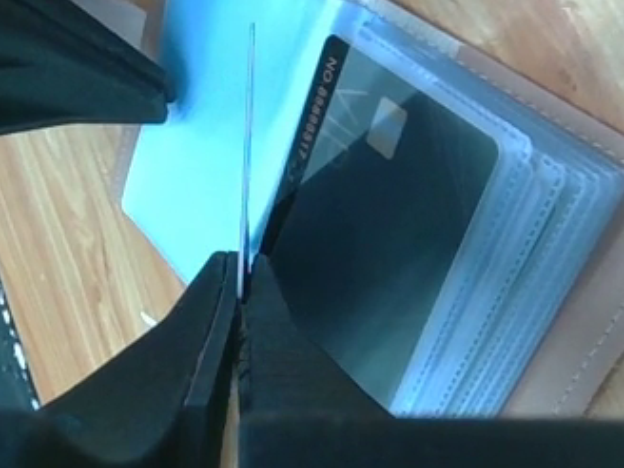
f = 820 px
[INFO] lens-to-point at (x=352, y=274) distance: 17.9 cm
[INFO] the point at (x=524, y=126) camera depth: 14.7 cm
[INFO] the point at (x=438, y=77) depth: 15.7 cm
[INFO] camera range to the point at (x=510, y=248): 15.2 cm
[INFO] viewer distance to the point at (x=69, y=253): 30.4 cm
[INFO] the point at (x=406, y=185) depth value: 16.5 cm
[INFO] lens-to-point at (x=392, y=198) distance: 16.7 cm
